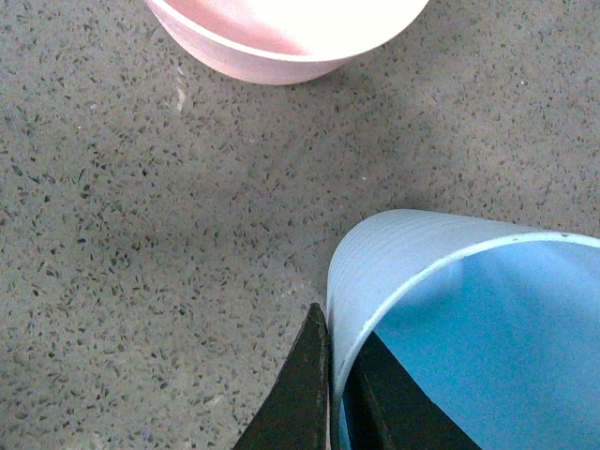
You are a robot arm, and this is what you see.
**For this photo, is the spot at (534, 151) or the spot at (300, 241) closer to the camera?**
spot at (300, 241)

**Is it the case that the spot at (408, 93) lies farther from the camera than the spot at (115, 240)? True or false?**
true

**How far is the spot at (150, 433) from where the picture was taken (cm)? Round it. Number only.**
13

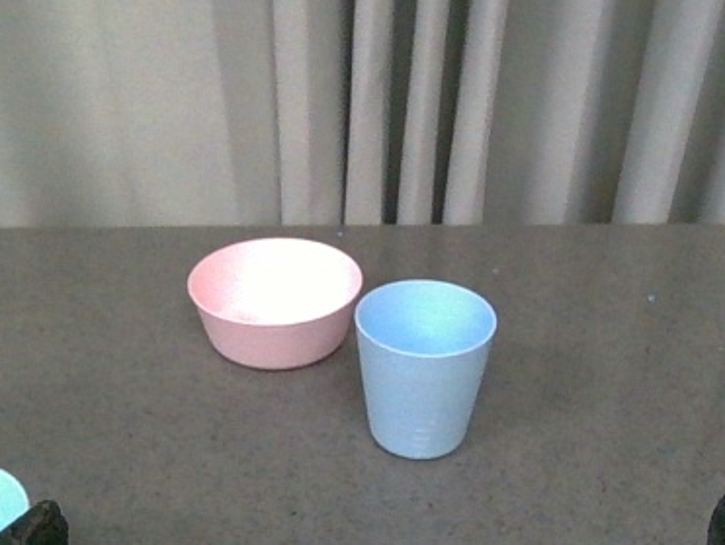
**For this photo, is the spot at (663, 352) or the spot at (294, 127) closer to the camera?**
spot at (663, 352)

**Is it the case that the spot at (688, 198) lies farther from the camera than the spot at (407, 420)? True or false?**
true

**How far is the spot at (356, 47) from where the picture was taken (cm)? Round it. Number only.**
64

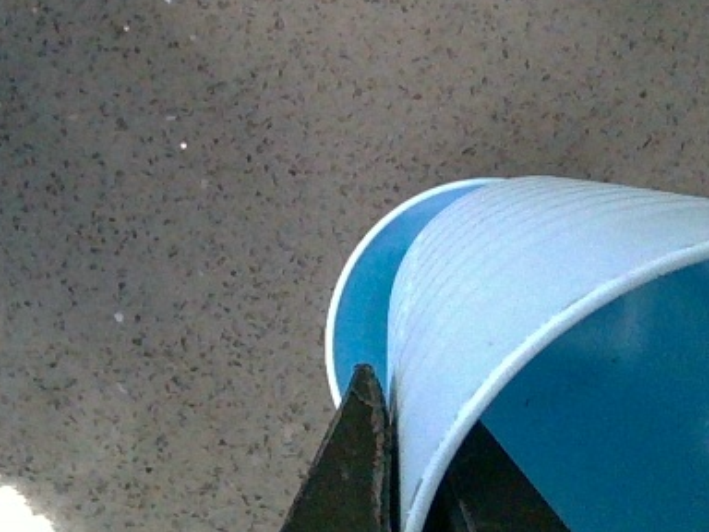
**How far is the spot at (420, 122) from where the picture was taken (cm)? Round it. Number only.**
25

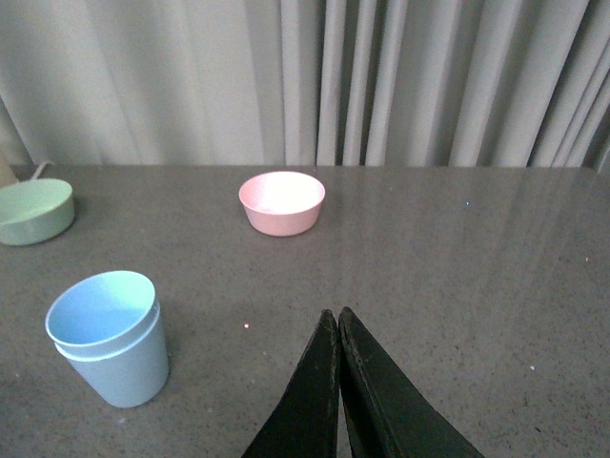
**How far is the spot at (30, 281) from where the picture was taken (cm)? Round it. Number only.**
44

